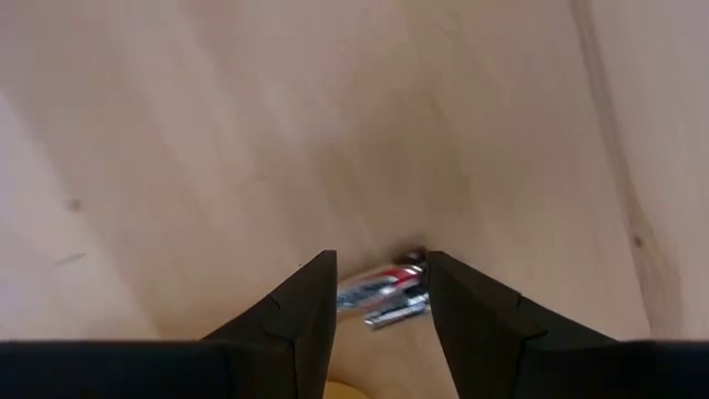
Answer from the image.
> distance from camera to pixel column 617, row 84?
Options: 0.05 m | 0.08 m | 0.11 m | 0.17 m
0.11 m
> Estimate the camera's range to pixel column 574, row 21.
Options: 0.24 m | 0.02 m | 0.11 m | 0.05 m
0.11 m
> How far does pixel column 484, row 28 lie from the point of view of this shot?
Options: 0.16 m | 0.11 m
0.11 m
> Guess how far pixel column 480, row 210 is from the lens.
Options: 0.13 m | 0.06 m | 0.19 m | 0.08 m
0.13 m
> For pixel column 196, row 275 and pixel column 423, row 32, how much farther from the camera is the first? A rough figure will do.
0.03 m
